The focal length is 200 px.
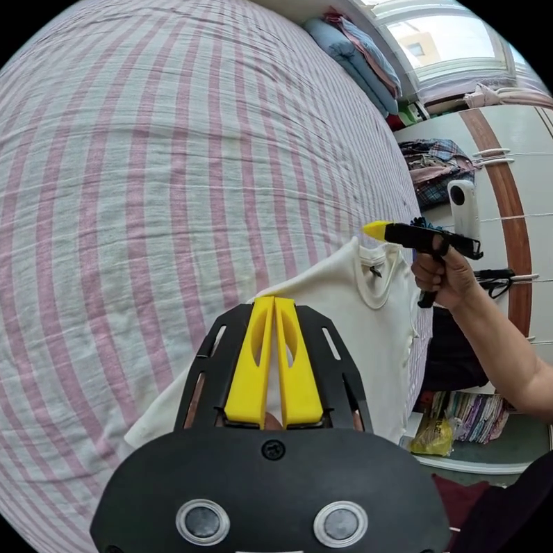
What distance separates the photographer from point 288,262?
0.221 metres

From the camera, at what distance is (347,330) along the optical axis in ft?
0.889

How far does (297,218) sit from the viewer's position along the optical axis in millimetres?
239

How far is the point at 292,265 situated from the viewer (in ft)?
0.732

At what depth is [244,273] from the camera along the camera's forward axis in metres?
0.187

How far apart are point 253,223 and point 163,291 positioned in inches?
4.42

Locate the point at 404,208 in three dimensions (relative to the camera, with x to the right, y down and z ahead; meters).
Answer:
(0.523, -0.290, 0.684)

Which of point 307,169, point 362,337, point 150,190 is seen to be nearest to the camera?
point 150,190

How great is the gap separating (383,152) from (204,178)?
29.34 inches

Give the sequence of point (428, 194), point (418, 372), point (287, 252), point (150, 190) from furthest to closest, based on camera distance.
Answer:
point (428, 194) → point (418, 372) → point (287, 252) → point (150, 190)

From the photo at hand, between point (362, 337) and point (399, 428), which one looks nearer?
point (362, 337)

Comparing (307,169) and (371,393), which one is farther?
(371,393)

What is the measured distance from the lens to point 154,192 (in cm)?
13.8

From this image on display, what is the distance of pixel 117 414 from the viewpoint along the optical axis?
94 millimetres

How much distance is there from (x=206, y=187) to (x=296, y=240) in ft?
0.386

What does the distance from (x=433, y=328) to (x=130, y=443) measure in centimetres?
187.2

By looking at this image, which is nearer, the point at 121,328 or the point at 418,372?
the point at 121,328

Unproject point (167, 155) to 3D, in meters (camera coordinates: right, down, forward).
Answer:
(-0.098, -0.114, 0.145)

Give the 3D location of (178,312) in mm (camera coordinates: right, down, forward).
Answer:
(-79, 28, 144)

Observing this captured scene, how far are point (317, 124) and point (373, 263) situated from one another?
286 mm

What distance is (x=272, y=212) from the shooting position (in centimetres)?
21.7

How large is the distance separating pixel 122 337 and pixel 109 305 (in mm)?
26

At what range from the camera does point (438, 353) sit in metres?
1.236
